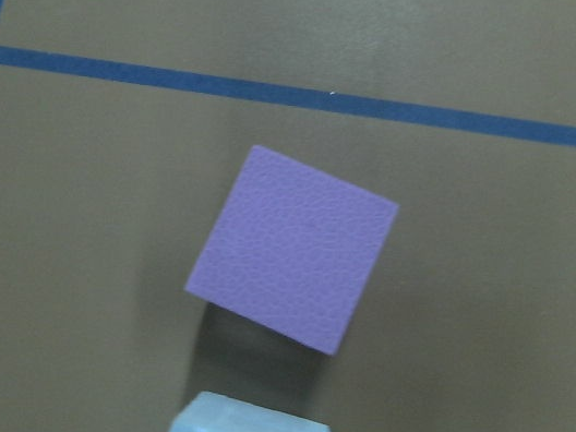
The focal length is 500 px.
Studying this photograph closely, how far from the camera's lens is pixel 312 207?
188mm

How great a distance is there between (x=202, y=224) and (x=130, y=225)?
0.036 meters

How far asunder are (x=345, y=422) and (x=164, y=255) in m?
0.117

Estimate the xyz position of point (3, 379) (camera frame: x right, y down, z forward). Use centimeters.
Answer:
(-13.7, 7.9, 23.8)

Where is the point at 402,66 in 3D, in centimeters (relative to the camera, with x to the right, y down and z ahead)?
(5.8, -7.6, 25.9)

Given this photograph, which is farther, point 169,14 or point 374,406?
point 169,14

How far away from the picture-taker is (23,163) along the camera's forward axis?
0.255 metres

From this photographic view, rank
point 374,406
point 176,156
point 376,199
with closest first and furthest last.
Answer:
point 376,199 → point 374,406 → point 176,156

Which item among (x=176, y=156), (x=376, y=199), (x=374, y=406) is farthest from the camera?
(x=176, y=156)

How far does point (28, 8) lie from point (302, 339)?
0.228 m

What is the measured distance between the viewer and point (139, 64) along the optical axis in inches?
10.29

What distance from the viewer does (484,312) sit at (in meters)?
0.239

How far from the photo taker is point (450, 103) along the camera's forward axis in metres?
0.255

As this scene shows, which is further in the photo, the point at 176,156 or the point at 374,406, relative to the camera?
the point at 176,156

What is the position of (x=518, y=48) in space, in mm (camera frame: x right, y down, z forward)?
(117, -85, 259)

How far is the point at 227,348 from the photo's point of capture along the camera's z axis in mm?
238

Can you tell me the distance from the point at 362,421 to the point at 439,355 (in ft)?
0.156

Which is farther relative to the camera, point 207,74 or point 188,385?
point 207,74

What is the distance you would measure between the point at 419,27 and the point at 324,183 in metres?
0.123

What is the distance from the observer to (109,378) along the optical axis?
0.779ft

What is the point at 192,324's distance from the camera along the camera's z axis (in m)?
0.240

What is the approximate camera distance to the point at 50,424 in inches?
9.23
